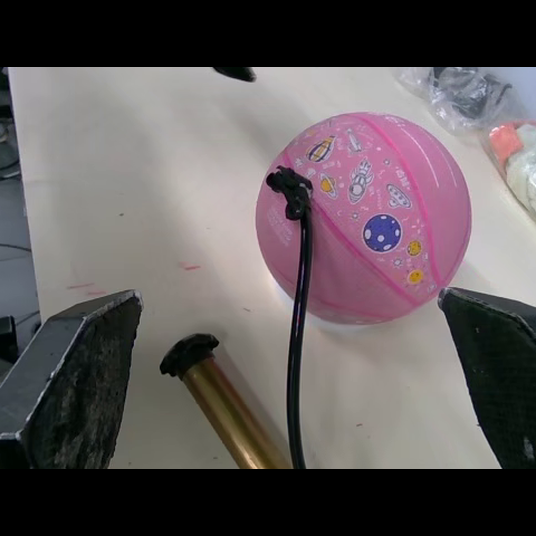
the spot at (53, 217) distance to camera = 41.7 cm
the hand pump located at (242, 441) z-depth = 29.4 cm
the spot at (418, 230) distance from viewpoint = 30.2 cm
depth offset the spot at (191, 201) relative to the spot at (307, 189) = 17.3 cm
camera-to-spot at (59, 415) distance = 6.1 cm
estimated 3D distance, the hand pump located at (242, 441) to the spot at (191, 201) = 27.0 cm
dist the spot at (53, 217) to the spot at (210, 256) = 15.9 cm
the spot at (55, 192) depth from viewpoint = 44.0 cm
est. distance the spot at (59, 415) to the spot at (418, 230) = 27.9 cm
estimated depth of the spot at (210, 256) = 42.7 cm
